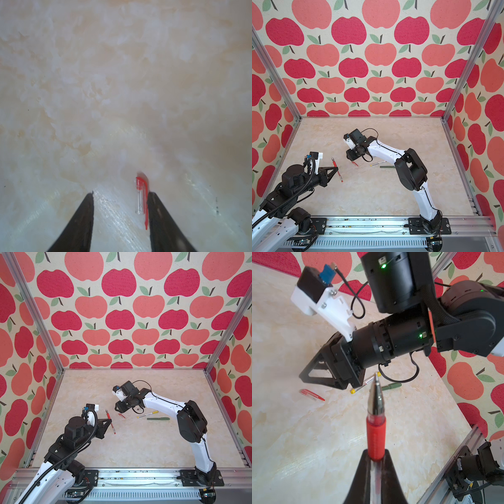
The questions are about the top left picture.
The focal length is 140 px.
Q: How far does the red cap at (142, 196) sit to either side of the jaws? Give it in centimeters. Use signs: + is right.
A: +2.7
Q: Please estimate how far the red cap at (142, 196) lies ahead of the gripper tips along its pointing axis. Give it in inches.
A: 1.9
